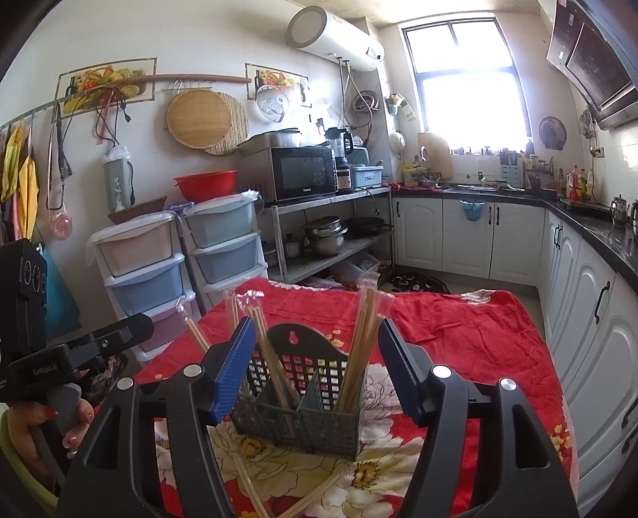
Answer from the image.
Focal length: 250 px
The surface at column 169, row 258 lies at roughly 2.7 feet from the camera.
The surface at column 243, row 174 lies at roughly 4.0 feet from the camera.
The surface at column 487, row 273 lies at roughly 5.1 feet from the camera.
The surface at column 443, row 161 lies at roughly 6.3 feet from the camera.
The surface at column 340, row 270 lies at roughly 5.3 feet from the camera.
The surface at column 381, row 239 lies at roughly 6.6 feet from the camera.
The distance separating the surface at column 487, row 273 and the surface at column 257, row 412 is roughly 6.2 feet.
